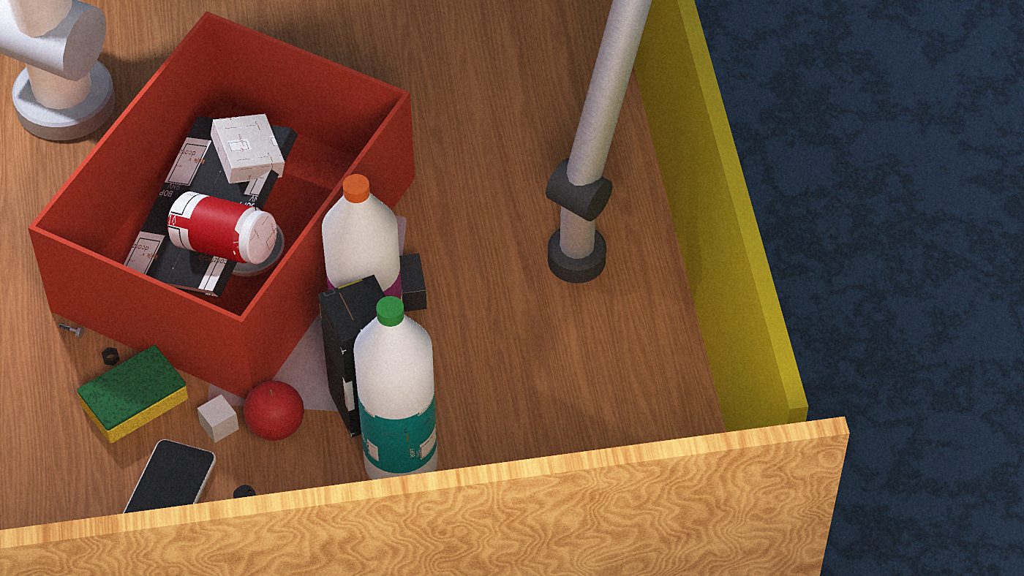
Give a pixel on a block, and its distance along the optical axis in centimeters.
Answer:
(412, 283), 292.1 centimeters

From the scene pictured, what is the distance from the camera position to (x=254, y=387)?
9.314 feet

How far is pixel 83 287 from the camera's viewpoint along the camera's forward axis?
9.365 feet

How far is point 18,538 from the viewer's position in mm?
2211

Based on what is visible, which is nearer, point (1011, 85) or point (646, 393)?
point (646, 393)

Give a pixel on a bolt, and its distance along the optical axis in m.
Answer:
(75, 330), 2.916 m

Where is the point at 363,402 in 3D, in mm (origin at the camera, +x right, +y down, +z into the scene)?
(-168, 130, 2667)

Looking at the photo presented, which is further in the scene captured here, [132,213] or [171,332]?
[132,213]

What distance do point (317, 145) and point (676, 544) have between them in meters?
0.936

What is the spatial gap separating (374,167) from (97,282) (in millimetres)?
370

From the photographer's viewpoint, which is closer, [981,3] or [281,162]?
[281,162]

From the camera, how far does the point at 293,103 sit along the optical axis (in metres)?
3.068

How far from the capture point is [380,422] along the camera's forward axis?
8.777ft

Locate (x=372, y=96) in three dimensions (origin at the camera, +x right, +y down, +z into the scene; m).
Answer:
(-0.176, -0.242, 2.971)

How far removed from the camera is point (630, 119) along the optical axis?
3134mm

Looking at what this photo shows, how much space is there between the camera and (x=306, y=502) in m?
2.234

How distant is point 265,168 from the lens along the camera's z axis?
9.570 ft

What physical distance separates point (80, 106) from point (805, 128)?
1614 mm

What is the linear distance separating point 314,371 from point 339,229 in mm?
261
